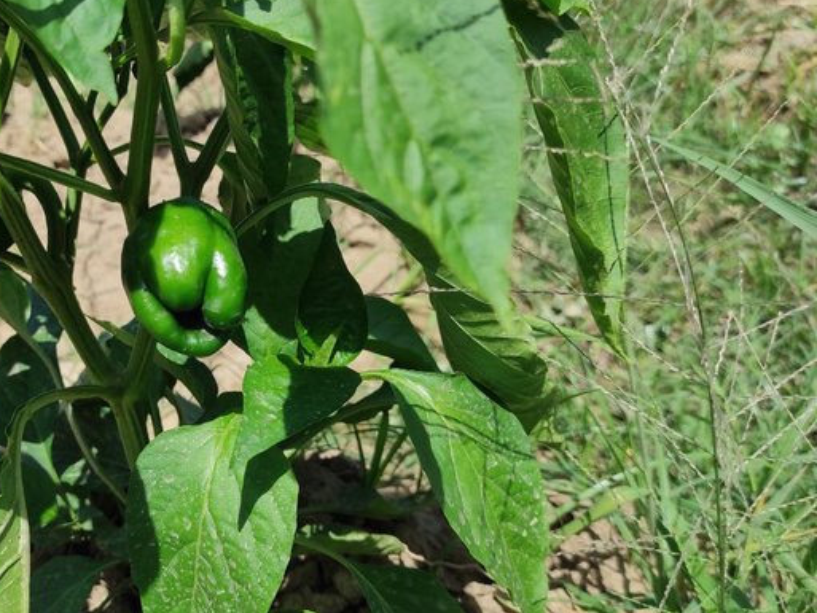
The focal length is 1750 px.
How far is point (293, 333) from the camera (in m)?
0.63
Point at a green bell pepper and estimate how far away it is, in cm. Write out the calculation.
Pixel: (185, 276)
Edges: (169, 201), (201, 355)
Span in the image = √((201 - 169)² + (355 - 201)²) = 157 px
True span ≈ 5.1 cm
Depth = focal length · true span / span in the image = 1750 · 5.1 / 157 = 56.8 cm
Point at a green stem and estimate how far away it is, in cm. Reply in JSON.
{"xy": [51, 281], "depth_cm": 62.0}
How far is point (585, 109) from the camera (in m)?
0.59
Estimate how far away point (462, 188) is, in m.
0.42
